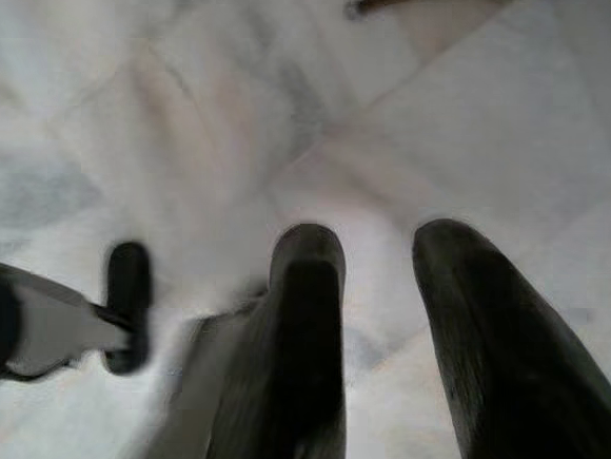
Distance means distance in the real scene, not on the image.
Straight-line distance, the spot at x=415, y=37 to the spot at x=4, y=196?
67.1 cm.
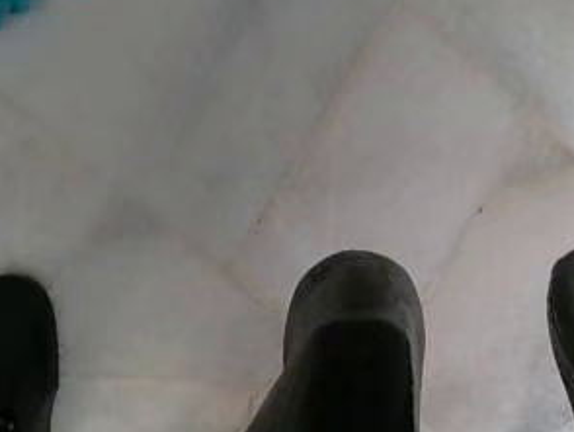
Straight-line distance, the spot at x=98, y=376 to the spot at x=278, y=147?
23.7 cm.
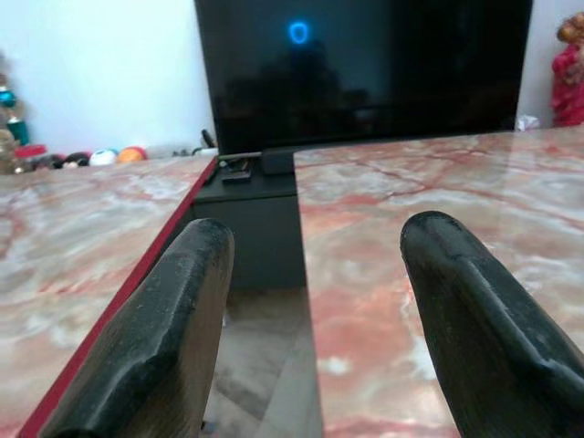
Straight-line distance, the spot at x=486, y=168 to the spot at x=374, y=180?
19.7 cm.
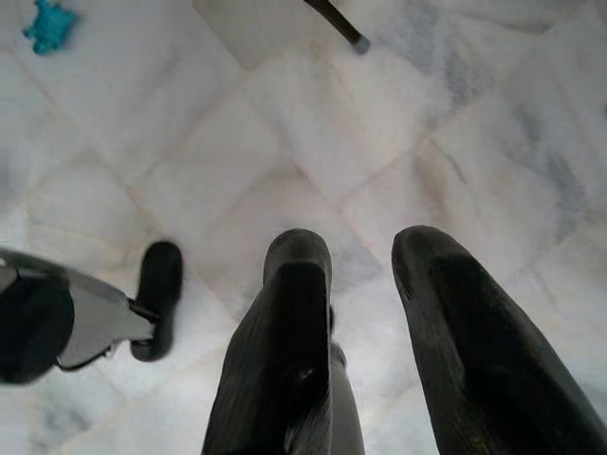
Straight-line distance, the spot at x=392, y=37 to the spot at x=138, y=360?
69.1 cm.
